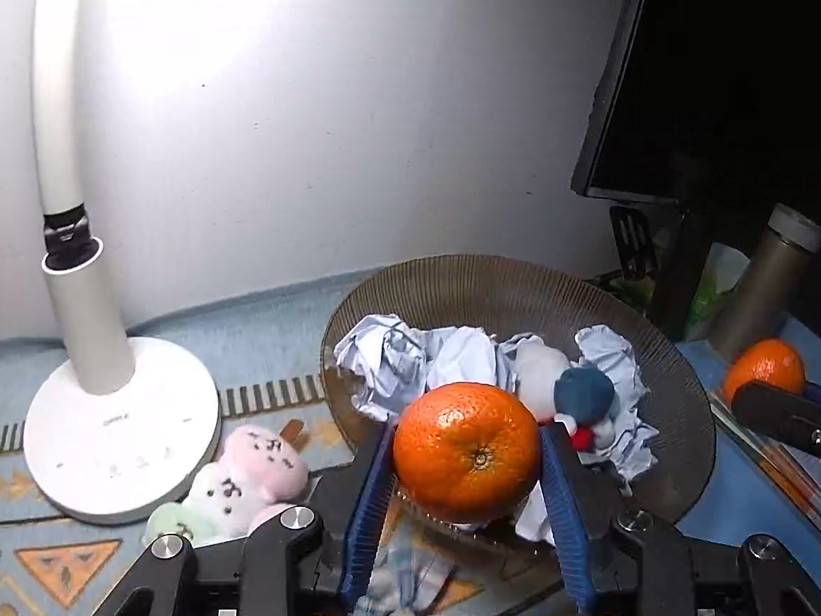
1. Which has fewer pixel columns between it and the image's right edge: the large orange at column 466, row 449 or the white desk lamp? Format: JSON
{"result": "the large orange"}
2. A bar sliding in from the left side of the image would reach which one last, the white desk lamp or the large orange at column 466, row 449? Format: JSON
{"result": "the large orange"}
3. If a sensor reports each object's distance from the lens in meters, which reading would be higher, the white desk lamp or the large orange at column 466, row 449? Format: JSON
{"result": "the white desk lamp"}
